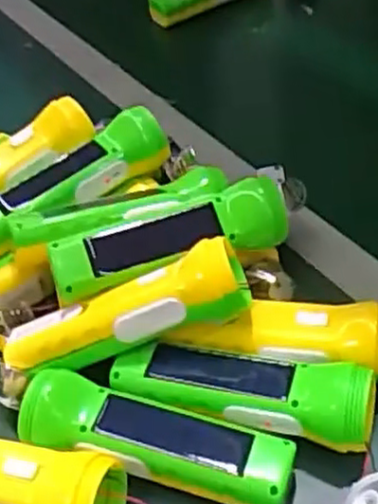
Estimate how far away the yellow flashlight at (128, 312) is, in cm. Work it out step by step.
Endpoints: (11, 369), (240, 263)
Physical size ≈ 16.6 cm
Size in the image = √((240 - 11)² + (369 - 263)²) = 252 px
Focal length ≈ 740 px
Depth = focal length × physical size / size in the image = 740 × 16.6 / 252 = 48.7 cm
